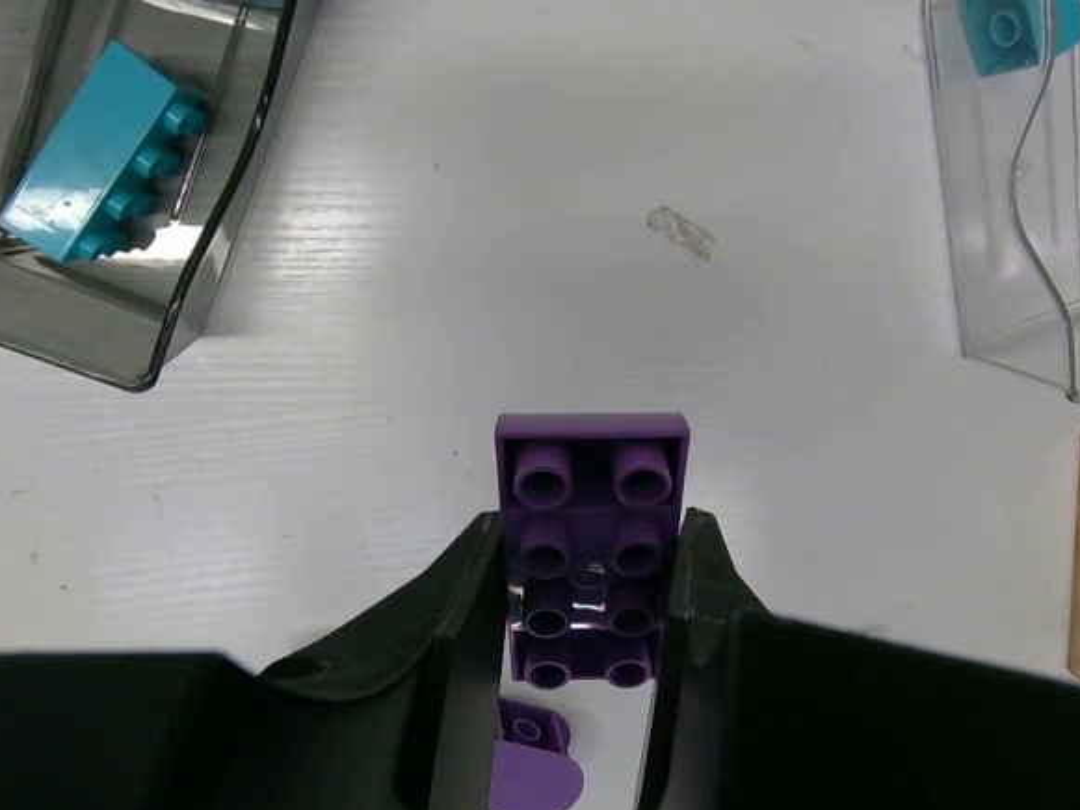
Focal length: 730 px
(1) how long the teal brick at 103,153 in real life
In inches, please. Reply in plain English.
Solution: I'd say 2.5 inches.
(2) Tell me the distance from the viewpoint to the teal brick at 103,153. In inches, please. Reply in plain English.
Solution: It's about 8.2 inches away.
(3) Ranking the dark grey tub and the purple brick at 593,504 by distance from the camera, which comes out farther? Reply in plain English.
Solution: The dark grey tub is further.
